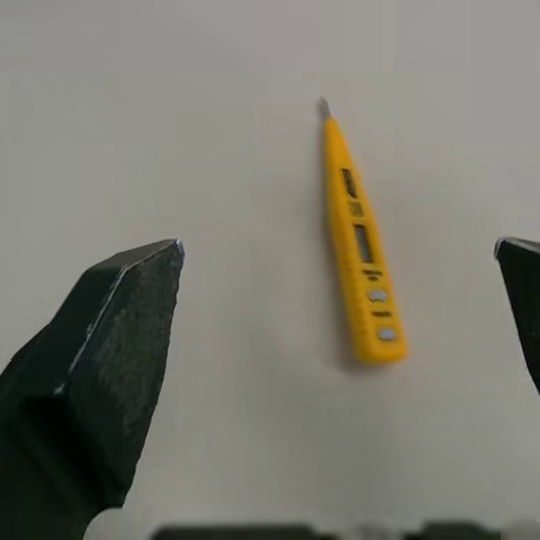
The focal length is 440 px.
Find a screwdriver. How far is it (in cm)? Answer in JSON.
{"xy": [377, 329], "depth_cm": 15.0}
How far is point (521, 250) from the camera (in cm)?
8.8
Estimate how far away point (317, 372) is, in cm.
14.5
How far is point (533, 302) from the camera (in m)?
0.08
